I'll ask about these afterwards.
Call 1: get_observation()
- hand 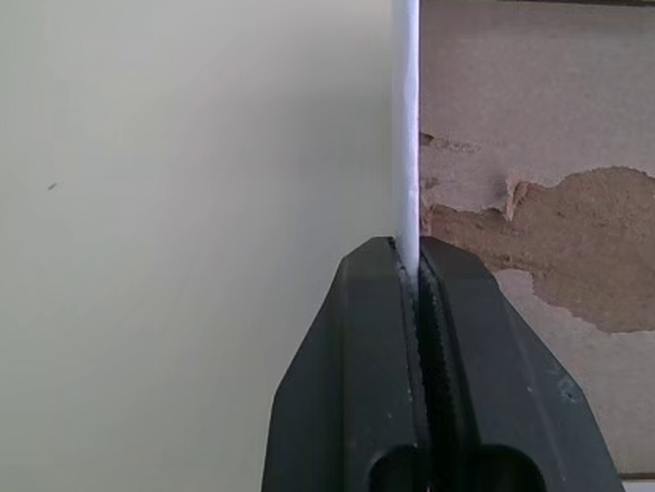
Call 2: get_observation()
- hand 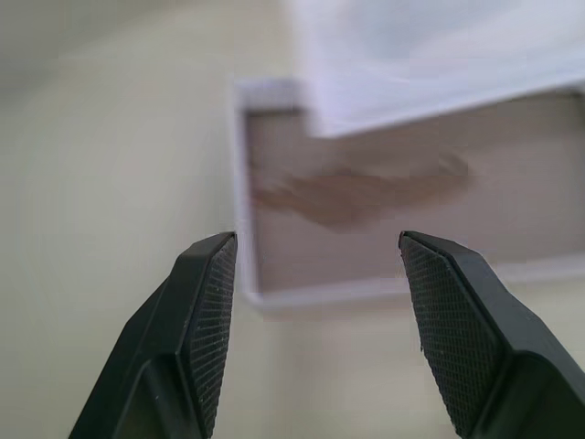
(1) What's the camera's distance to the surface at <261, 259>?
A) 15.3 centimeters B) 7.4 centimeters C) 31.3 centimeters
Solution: A
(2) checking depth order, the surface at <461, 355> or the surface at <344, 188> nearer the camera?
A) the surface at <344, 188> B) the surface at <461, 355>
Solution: B
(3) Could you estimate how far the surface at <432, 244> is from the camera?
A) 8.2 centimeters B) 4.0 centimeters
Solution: A
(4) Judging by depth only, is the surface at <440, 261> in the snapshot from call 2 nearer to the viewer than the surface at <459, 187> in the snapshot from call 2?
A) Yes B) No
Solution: A
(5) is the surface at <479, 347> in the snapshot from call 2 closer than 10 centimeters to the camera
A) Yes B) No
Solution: A
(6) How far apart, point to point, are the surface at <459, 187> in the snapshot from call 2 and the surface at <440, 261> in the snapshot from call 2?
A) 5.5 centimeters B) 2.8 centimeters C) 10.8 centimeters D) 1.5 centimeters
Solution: C
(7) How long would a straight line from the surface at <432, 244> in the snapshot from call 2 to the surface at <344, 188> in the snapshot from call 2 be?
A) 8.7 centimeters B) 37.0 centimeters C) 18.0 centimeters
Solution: A
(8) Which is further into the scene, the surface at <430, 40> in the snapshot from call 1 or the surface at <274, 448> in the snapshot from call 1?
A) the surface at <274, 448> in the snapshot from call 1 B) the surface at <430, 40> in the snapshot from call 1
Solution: B
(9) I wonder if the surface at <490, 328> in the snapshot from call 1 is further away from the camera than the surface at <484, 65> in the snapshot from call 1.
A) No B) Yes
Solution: A
